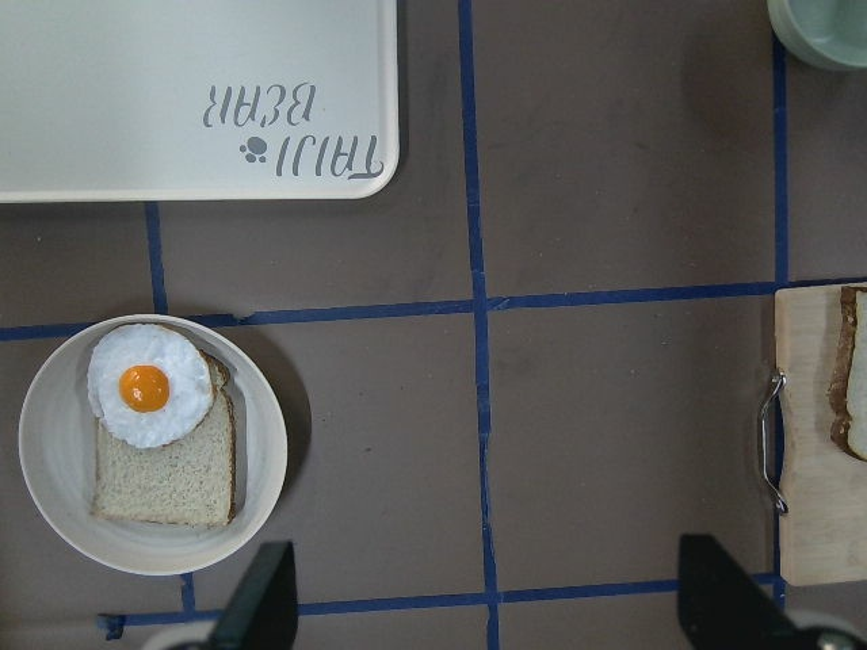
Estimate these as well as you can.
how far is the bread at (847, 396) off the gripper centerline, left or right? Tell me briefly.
Estimate: 30 cm right.
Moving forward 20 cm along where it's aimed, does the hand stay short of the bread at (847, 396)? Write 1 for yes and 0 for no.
1
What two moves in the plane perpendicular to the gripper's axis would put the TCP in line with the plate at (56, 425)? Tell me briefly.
It's 31 cm left and 6 cm down.
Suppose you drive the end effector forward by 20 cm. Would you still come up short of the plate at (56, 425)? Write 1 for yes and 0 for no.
1
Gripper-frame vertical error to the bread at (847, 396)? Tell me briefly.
It's 3 cm down.
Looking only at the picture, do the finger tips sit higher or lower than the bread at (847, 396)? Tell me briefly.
In the picture, the finger tips appear lower than the bread at (847, 396).
